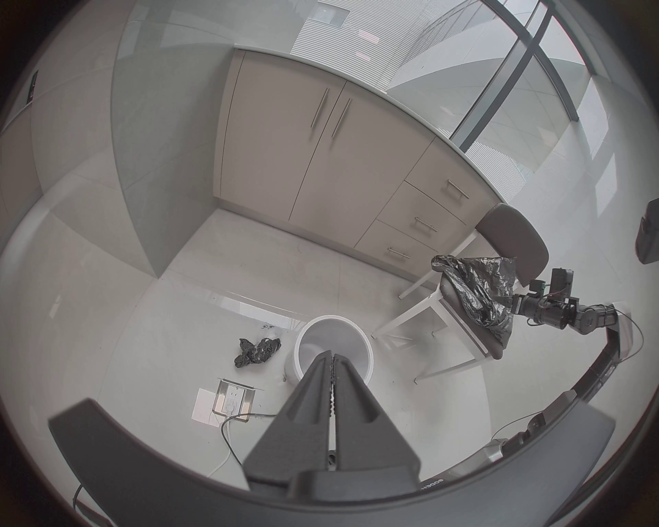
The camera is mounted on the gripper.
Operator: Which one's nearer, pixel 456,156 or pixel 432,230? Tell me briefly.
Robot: Between pixel 456,156 and pixel 432,230, the one closer to the camera is pixel 456,156.
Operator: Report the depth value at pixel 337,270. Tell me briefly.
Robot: The range from the camera to pixel 337,270 is 983 mm.
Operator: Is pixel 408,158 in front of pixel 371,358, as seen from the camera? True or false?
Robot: false
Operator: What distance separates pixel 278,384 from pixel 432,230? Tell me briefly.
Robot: The straight-line distance between pixel 278,384 and pixel 432,230 is 968 mm.
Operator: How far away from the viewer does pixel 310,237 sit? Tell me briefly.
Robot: Relative to the camera, pixel 310,237 sits at a depth of 1010 mm.
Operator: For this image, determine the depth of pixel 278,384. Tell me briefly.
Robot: Along the camera's viewing axis, pixel 278,384 is 523 mm out.
